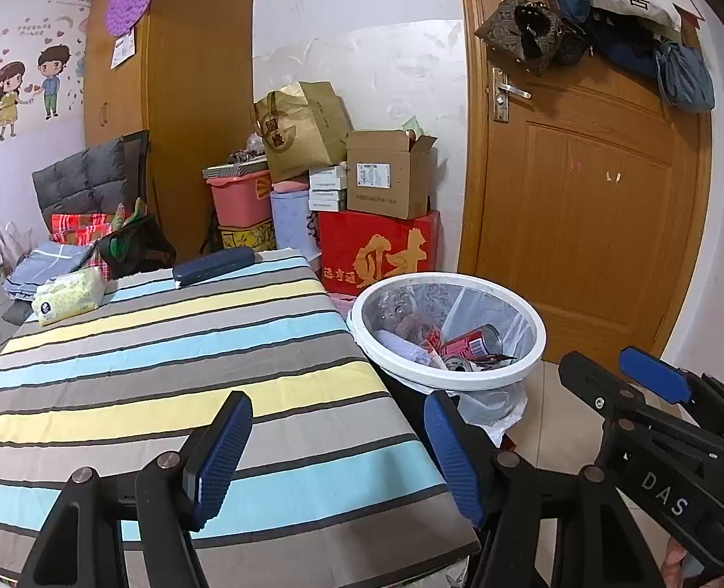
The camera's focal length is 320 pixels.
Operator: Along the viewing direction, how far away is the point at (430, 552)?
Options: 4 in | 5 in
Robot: 5 in
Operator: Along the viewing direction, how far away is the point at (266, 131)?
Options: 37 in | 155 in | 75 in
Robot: 37 in
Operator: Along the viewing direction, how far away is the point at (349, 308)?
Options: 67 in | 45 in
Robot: 45 in
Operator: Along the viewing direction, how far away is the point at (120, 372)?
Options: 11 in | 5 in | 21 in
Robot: 11 in
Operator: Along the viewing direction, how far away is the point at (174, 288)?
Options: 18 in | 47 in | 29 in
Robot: 18 in
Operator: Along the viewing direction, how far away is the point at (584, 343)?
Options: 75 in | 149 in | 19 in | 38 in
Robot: 38 in
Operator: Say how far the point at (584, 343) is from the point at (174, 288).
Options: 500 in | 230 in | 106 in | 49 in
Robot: 49 in
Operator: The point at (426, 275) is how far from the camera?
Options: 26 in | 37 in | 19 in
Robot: 19 in
